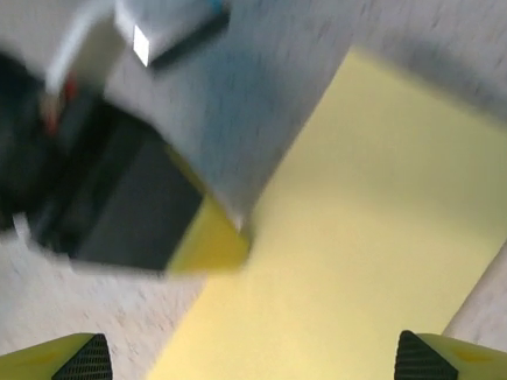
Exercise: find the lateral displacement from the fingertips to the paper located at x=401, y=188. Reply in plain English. 0.063 m right to line up with the paper.
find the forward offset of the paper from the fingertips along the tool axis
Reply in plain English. Still 0.104 m.
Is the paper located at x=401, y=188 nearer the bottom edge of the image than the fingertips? No.
